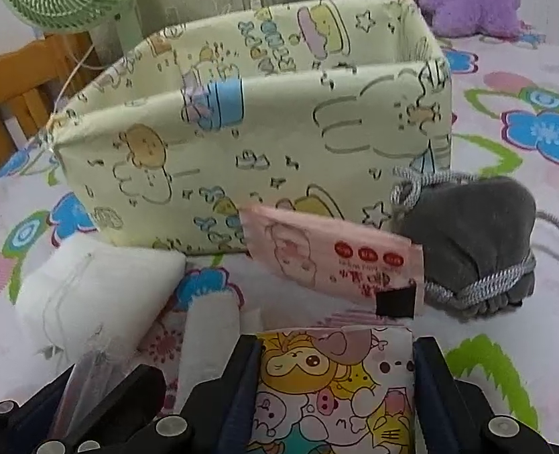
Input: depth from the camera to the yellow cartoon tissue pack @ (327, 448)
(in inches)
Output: About 3.6 inches.
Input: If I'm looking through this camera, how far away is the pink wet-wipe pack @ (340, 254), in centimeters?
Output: About 17.1 centimeters.
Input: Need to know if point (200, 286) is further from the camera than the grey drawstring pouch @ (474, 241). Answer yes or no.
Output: Yes.
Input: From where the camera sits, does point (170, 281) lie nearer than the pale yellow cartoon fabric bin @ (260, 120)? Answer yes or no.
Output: No.
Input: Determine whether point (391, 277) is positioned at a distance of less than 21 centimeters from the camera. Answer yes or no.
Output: Yes.
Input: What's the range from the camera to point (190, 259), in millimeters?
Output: About 234 millimeters.
